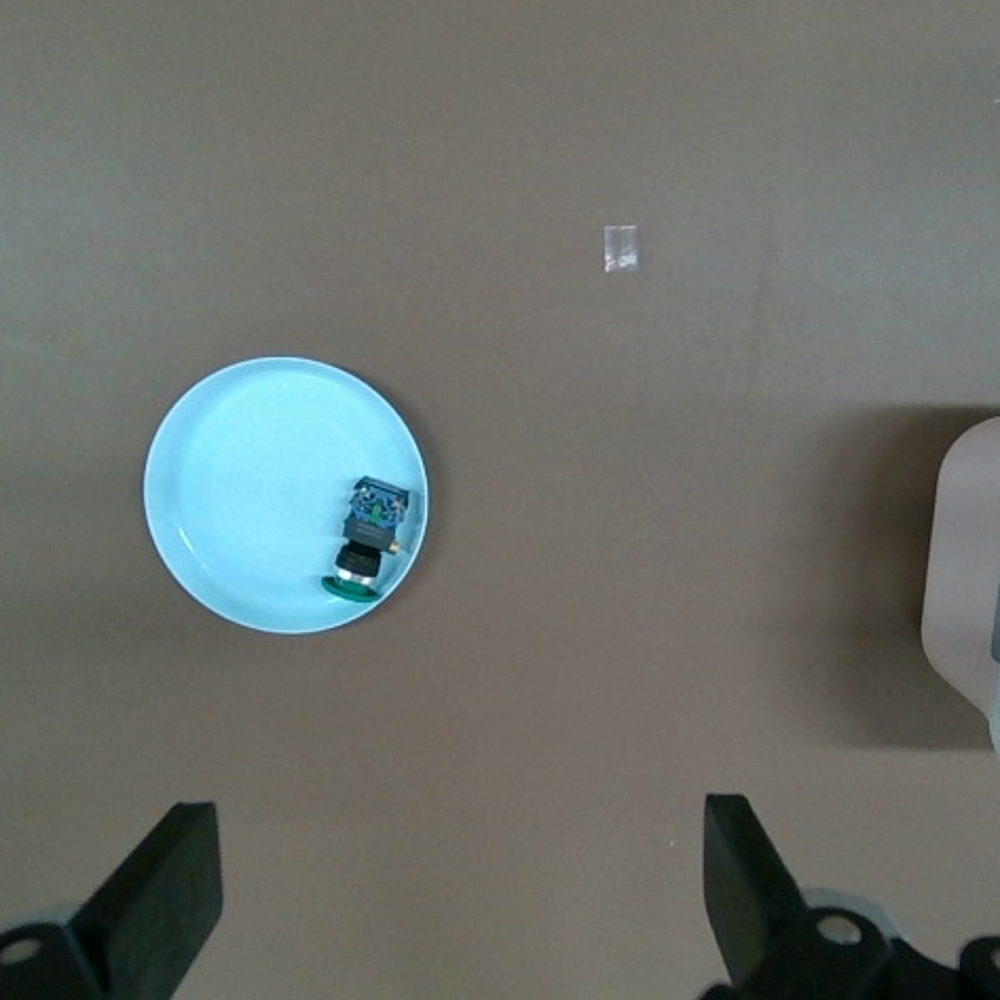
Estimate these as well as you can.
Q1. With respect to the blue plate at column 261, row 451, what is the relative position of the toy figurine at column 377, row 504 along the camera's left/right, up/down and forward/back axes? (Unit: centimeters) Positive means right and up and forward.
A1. [+8.1, -3.5, -1.7]

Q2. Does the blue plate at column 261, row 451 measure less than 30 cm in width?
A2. Yes.

